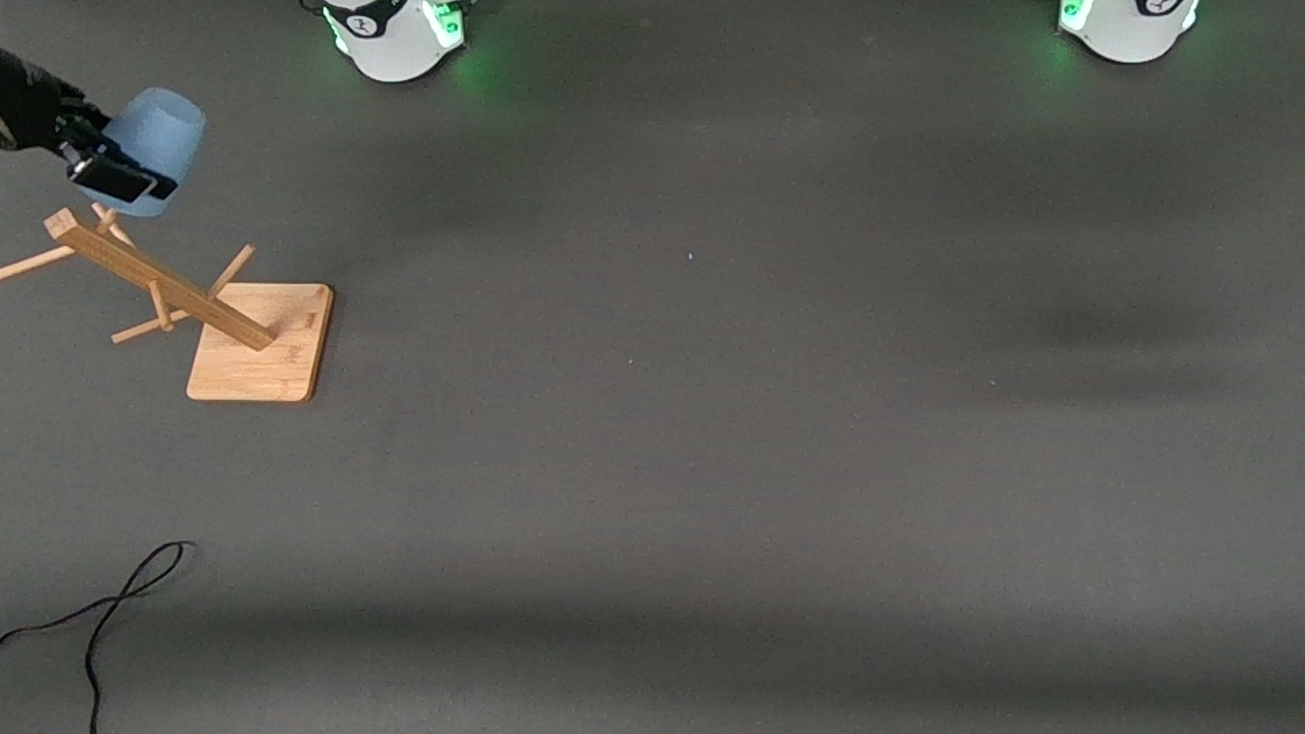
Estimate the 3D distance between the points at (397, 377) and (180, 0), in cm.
73.2
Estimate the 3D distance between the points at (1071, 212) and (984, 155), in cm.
13.6
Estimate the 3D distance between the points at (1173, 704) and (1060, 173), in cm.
64.8
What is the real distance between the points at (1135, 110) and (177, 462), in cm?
131.0
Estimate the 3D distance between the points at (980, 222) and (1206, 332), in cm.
30.3
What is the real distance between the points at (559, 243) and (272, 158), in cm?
43.7
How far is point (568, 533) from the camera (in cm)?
103.5
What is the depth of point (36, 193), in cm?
123.1
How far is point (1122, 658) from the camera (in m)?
0.962
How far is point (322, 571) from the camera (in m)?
1.024
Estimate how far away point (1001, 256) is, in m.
1.134
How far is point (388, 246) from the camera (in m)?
1.176
